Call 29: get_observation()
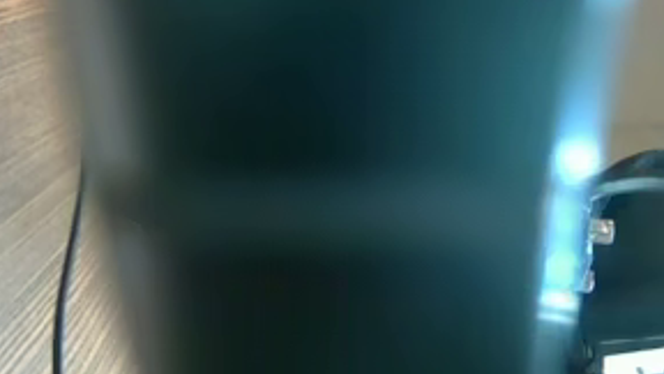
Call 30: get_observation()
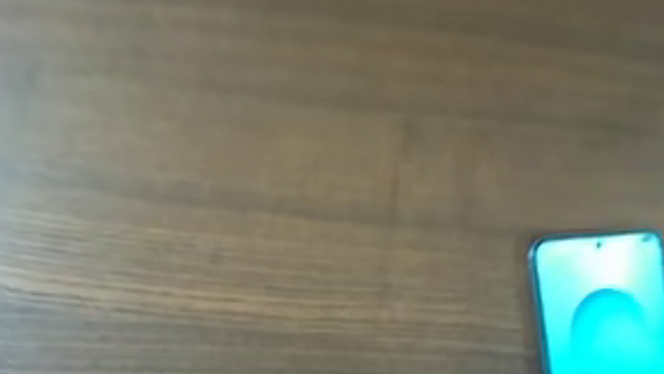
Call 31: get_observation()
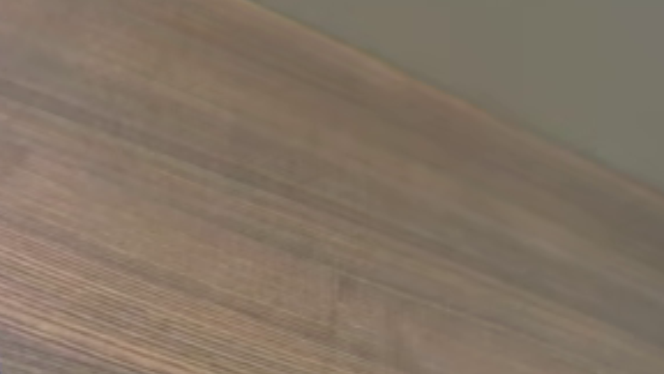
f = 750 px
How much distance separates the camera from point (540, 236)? 520mm
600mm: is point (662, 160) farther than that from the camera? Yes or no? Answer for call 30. No
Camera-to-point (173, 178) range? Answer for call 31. 392mm
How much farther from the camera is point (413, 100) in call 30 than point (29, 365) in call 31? 78mm
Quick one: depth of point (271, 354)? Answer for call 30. 327mm
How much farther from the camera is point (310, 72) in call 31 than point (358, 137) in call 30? 205mm
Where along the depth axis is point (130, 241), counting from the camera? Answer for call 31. 347mm
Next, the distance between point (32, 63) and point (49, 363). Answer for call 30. 126mm
